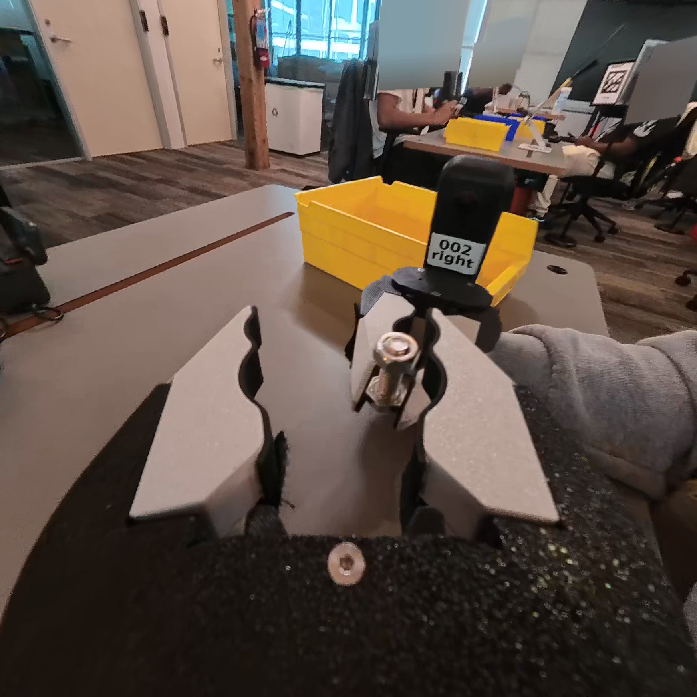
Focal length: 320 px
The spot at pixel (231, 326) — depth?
4.5 inches
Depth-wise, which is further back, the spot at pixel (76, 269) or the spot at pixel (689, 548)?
The spot at pixel (76, 269)
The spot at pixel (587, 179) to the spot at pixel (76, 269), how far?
126.8 inches
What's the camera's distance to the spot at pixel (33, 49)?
102.3 inches
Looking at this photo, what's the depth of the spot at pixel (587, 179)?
96.9 inches
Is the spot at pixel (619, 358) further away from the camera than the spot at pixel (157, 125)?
No
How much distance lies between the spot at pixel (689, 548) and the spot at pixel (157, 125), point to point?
197.7 inches
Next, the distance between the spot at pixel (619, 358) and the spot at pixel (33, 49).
177.4 inches
